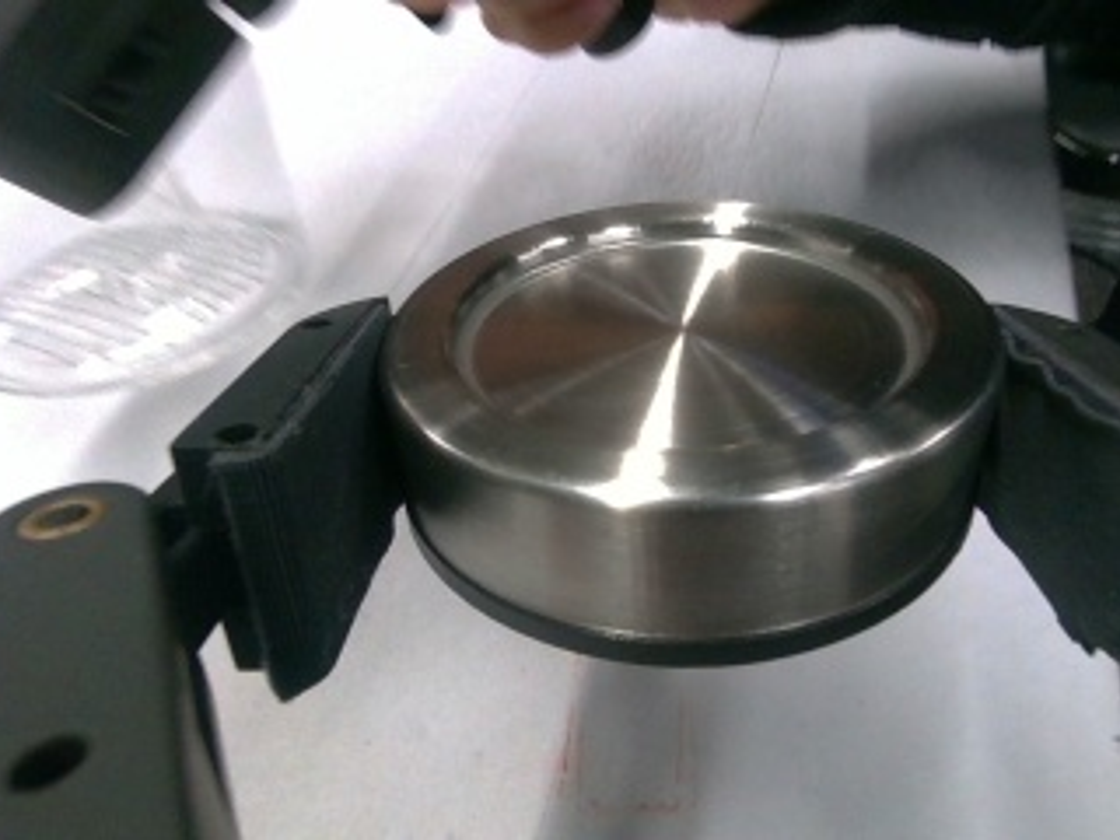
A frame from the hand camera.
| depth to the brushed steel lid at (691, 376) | 9 centimeters. |
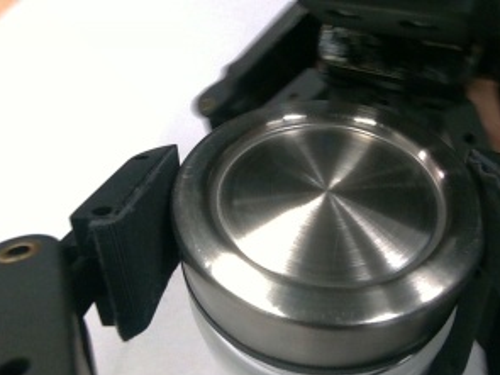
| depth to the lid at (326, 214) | 8 centimeters. |
